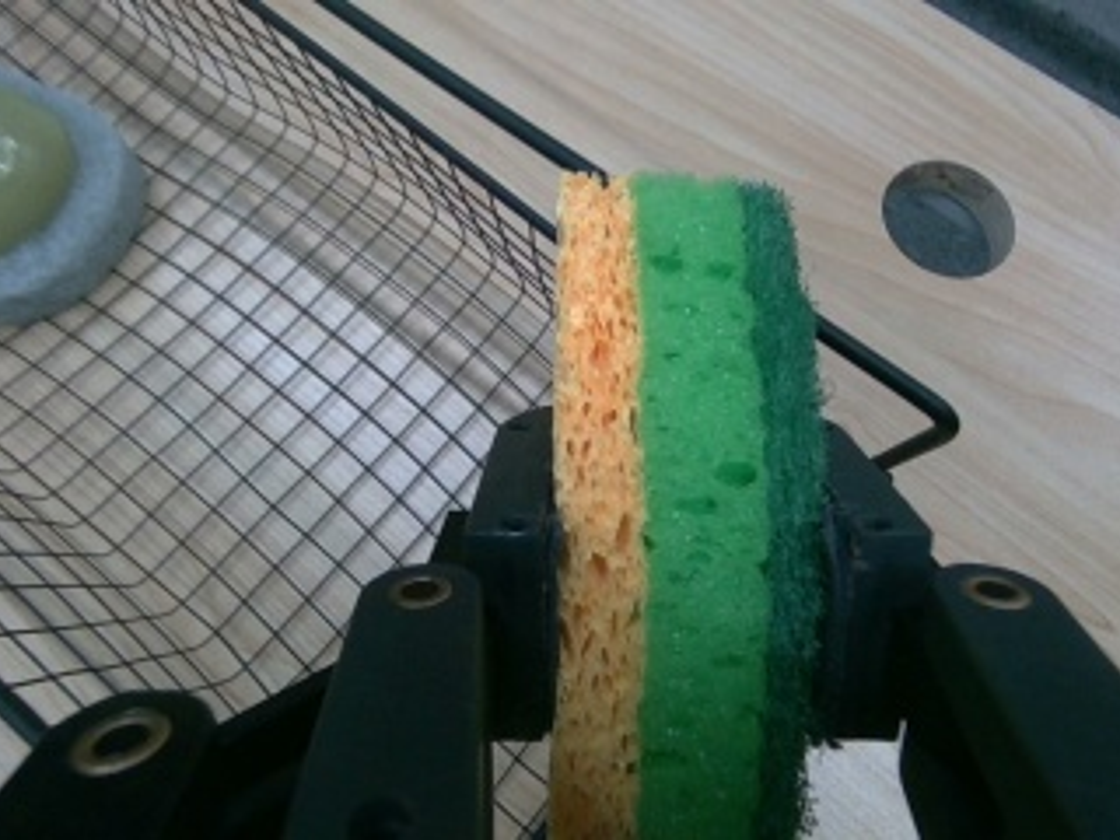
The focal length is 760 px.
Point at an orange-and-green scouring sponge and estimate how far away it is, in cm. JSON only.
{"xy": [687, 369], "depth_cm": 7.9}
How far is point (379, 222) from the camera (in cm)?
25.6
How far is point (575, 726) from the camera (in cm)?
7.5
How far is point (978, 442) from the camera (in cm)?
25.0
